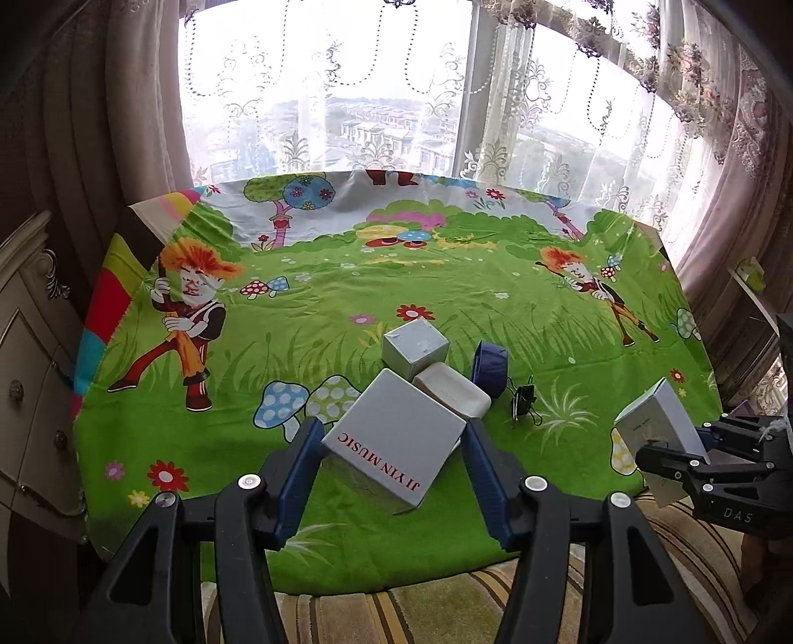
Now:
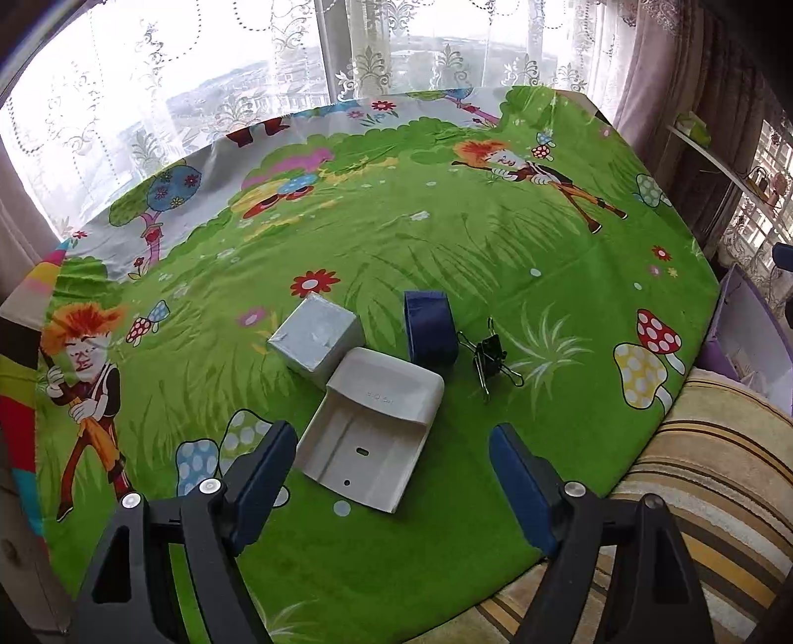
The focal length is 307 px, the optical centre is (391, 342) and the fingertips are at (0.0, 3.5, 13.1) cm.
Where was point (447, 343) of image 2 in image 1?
[499, 380]
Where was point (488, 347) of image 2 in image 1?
[525, 392]
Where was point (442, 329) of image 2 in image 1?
[500, 371]
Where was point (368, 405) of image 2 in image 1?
[440, 398]
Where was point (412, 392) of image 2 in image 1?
[470, 400]
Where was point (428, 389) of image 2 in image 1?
[481, 401]
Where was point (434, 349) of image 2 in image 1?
[490, 381]
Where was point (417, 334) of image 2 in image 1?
[480, 368]
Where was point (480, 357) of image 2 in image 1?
[517, 397]
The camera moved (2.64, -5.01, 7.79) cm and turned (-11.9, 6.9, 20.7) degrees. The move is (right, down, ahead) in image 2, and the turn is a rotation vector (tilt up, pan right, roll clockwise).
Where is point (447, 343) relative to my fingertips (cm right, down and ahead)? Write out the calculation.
Same point in image 1: (499, 380)
Lens distortion: small
With the camera's turn undone = (499, 380) rotated by (11.9, -6.9, -20.7) degrees = (455, 284)
Disparity in y = 284 − 343 = -59 px
Pixels from centre = 284 − 342 = -58 px
Depth = (focal length × move down − pixels from centre × move ahead) / disparity = (307 × (-5.01) − (-58) × 7.79) / (-59) = (-1538.07 − (-451.82)) / (-59) = -1086.25 / (-59) = 18.4 cm
Right of the camera = (x − centre x) × depth / focal length = (447 − 391) × 18.4 / 307 = 3.4 cm
Down from the camera = (y − centre y) × depth / focal length = (343 − 342) × 18.4 / 307 = 0.1 cm
Offset = (right, down, depth) − fingertips = (3.4, 0.1, 18.4) − (0.0, 3.5, 13.1) = (3.4, -3.4, 5.3) cm
Between the fingers? no
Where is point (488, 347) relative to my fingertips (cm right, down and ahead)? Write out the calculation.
Same point in image 1: (525, 392)
Lens distortion: small
With the camera's turn undone = (525, 392) rotated by (11.9, -6.9, -20.7) degrees = (481, 286)
Disparity in y = 286 − 347 = -61 px
Pixels from centre = 286 − 342 = -56 px
Depth = (focal length × move down − pixels from centre × move ahead) / disparity = (307 × (-5.01) − (-56) × 7.79) / (-61) = (-1538.07 − (-436.24)) / (-61) = -1101.83 / (-61) = 18.1 cm
Right of the camera ≈ 5.9 cm
Down from the camera ≈ 0.3 cm
Offset = (right, down, depth) − fingertips = (5.9, 0.3, 18.1) − (0.0, 3.5, 13.1) = (5.9, -3.2, 5.0) cm
Between the fingers? no
